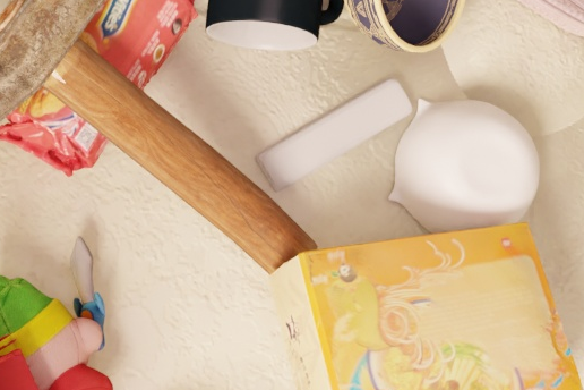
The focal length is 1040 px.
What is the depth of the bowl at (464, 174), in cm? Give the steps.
Endpoints: (393, 165), (540, 165)
True size ≈ 11.4 cm
Size in pixels = 540 - 393 = 147 px
Depth = focal length * true size / size in pixels = 1040 * 11.4 / 147 = 80.7 cm
